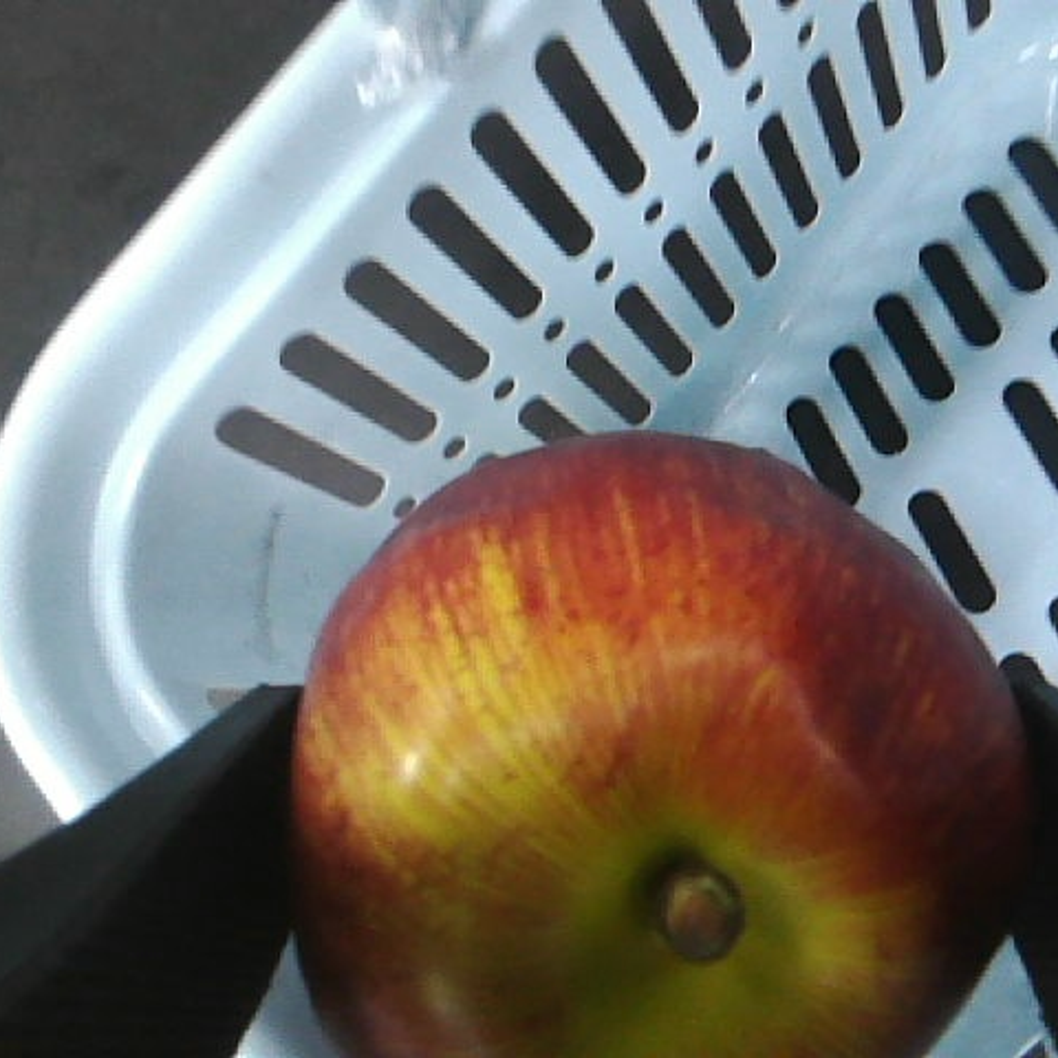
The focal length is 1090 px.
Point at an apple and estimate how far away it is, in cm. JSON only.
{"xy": [657, 750], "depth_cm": 8.7}
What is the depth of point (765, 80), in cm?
21.0
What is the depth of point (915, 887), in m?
0.093
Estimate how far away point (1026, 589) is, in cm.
26.3
